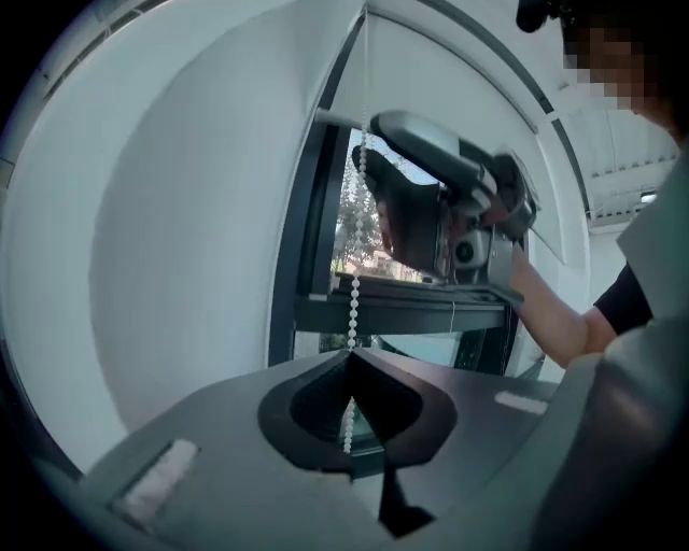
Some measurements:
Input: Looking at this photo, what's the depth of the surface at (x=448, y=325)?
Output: Depth: 37.3cm.
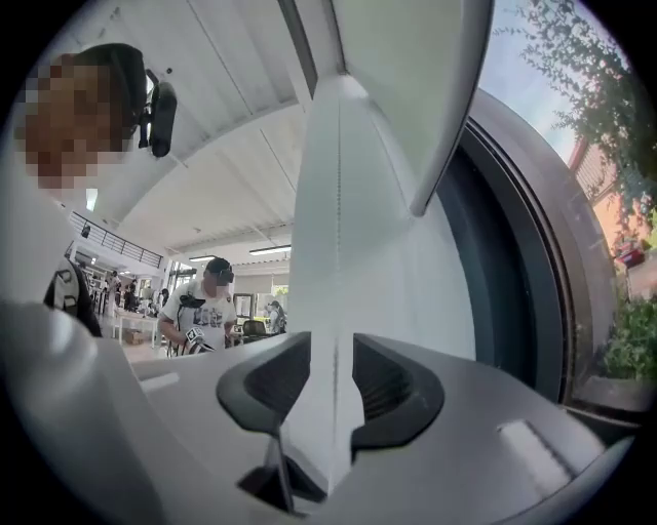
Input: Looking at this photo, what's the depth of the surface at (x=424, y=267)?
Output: Depth: 17.4cm.
